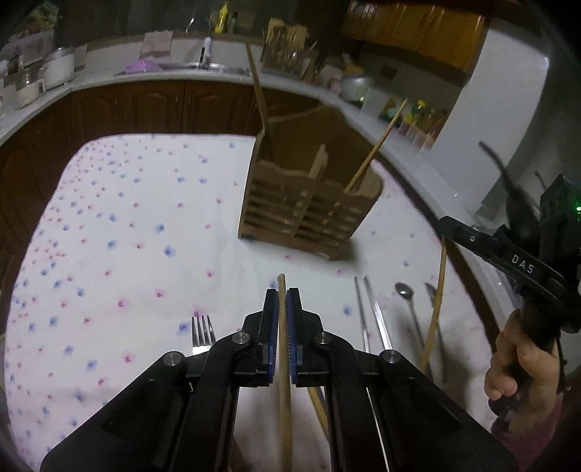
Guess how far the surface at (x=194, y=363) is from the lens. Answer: 6.4 centimeters.
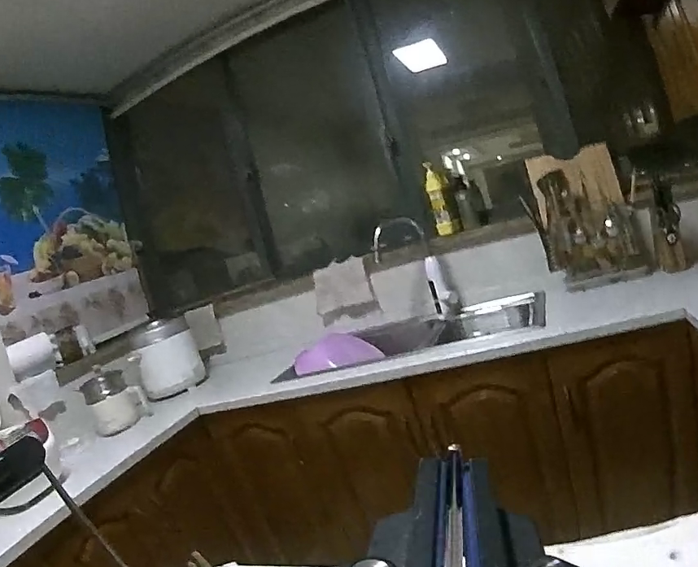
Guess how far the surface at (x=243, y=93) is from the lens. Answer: 211.4 centimeters.
